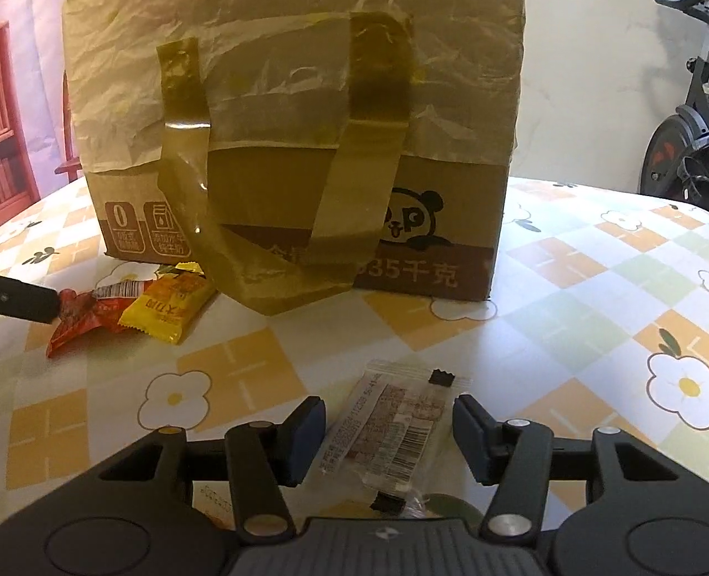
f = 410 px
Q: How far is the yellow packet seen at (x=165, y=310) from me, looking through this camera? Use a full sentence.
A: The yellow packet seen at (x=165, y=310) has a depth from the camera of 224 mm.
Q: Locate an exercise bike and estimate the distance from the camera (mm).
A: (x=690, y=146), 847 mm
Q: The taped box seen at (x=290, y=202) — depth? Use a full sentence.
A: Along the camera's viewing axis, the taped box seen at (x=290, y=202) is 222 mm out.
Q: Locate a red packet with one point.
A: (x=84, y=314)
